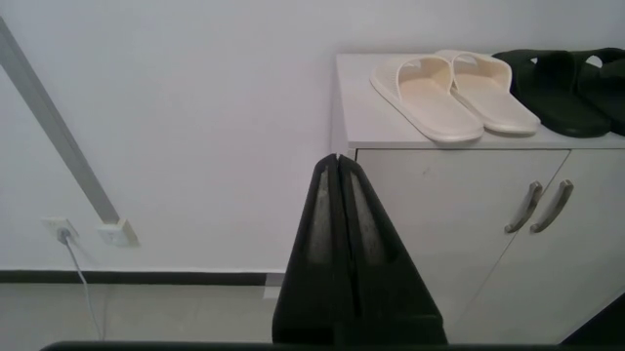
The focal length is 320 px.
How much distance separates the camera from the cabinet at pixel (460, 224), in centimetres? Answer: The distance from the camera to the cabinet at pixel (460, 224) is 39 centimetres.
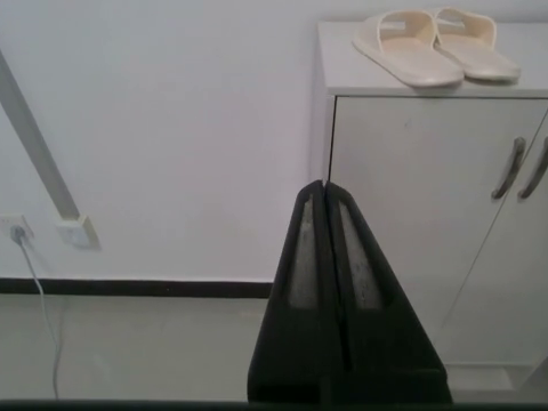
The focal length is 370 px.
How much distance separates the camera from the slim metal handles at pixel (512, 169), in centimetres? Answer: The distance from the camera to the slim metal handles at pixel (512, 169) is 41 centimetres.
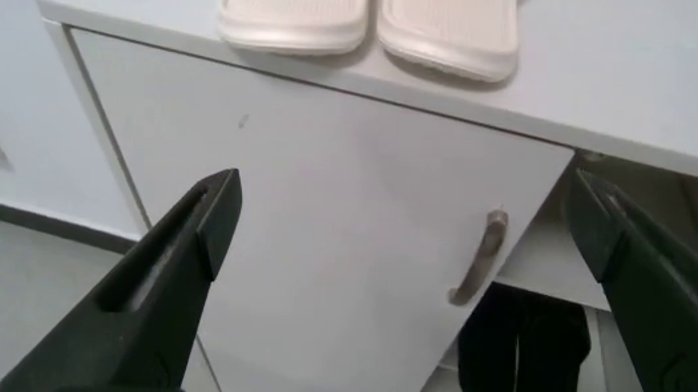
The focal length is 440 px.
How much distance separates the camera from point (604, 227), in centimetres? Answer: The distance from the camera to point (604, 227) is 10 centimetres.
